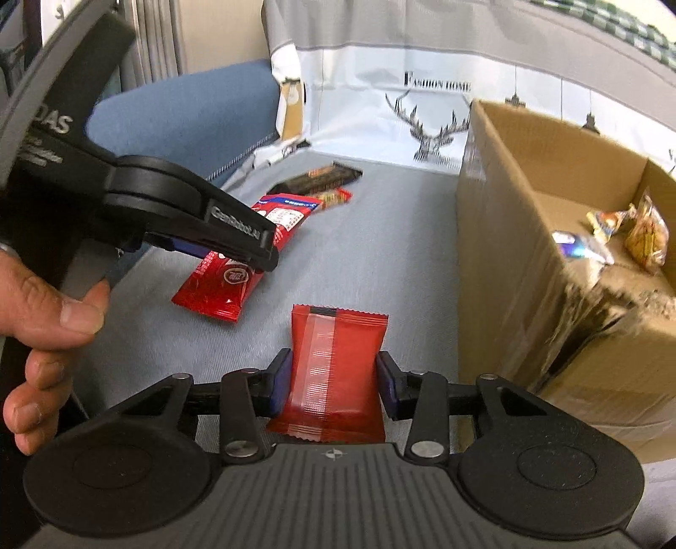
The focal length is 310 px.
So is the spot at (378,280) further from the camera than 20 centimeters, would you say? Answer: yep
The spot at (232,110) closer than 20 centimeters to the lens? Answer: nope
If I'm looking through this camera, how far away is the spot at (332,67)? Answer: 51.3 centimeters
Looking at this photo, what's the depth of the spot at (453,39)? Answer: 42.8 centimeters
camera-to-spot at (350,120) minus camera-to-spot at (433,501)? Answer: 50.0 centimeters
Depth reading at the spot at (380,283)? Answer: 26.4 centimeters
Estimate the real-world distance between the spot at (350,120) and the spot at (453,39). Answer: 26.8 centimeters
